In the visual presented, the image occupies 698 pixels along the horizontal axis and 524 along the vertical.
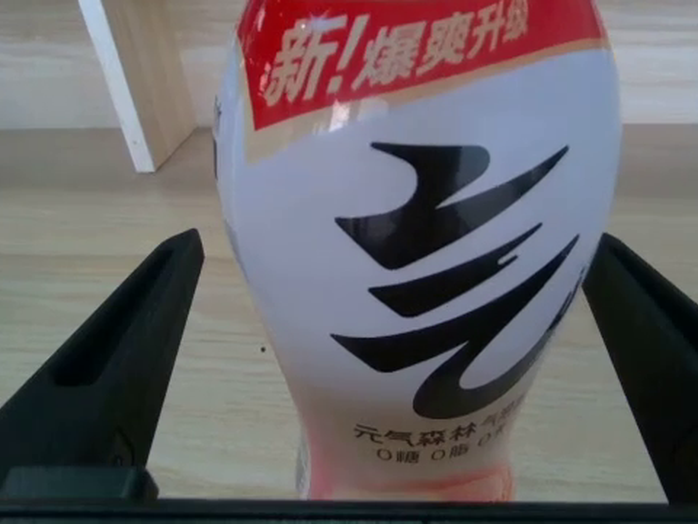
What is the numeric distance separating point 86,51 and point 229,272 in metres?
0.32

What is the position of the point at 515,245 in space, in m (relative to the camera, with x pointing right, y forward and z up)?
(0.022, 0.064, 0.002)

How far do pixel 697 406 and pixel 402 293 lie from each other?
5.3 cm

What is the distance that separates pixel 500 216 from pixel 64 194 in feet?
1.40

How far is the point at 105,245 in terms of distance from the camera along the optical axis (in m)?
0.33

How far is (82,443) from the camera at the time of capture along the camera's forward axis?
0.07 metres

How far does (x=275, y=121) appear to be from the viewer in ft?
0.20

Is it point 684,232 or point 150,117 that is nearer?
point 684,232

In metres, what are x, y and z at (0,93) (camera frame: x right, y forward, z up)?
(-0.372, 0.511, 0.180)

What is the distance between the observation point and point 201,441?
0.21 m

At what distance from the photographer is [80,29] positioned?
1.481 ft

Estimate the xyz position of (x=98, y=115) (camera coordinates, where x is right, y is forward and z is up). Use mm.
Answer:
(-264, 504, 154)

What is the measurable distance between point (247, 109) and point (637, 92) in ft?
1.47

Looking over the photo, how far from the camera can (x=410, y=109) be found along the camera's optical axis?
56 mm

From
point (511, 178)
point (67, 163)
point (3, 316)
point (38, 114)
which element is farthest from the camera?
point (38, 114)

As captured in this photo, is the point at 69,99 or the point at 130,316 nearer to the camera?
the point at 130,316

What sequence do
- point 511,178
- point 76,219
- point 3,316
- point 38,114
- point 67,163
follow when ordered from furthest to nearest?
point 38,114 > point 67,163 > point 76,219 > point 3,316 > point 511,178

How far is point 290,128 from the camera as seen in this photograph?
60 millimetres

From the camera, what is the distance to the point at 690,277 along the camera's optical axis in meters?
0.27

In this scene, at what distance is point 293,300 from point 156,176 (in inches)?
14.95

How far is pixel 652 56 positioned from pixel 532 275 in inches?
16.74

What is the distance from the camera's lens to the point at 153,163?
0.42 m

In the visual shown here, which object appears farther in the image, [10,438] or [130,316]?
[130,316]
